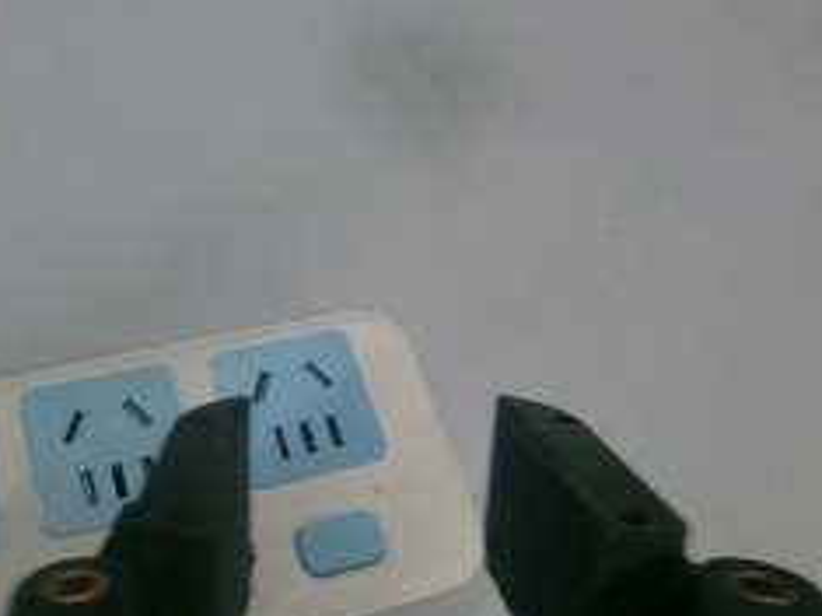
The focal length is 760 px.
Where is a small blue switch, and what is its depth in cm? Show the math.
Pixel: (344, 544)
Endpoints: (298, 554), (383, 533)
Span in pixels = √((383 − 298)² + (554 − 533)²) = 88 px
Real span ≈ 1.9 cm
Depth = focal length × real span ÷ span in pixels = 760 × 1.9 ÷ 88 = 16.4 cm
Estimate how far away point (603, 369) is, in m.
0.228
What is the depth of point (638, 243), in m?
0.248
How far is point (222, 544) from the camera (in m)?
0.078
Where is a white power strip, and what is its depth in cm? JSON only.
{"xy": [36, 498], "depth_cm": 15.6}
